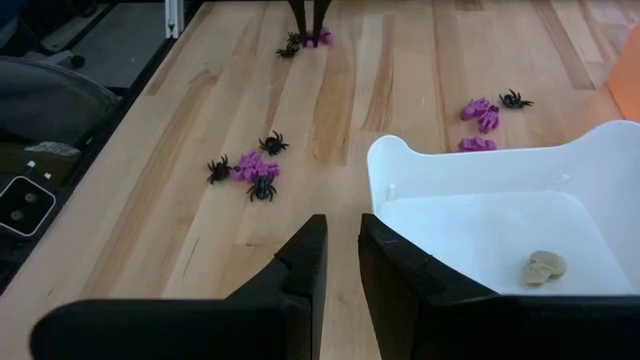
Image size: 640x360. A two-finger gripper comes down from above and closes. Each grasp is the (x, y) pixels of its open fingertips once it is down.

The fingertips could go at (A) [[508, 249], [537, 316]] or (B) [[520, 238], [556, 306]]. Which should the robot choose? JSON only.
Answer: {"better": "B", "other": "slips"}

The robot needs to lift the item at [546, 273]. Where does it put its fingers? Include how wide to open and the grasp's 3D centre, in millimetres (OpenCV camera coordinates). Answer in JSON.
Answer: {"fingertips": [[527, 242], [549, 300]], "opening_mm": 44, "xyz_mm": [164, 67, 241]}

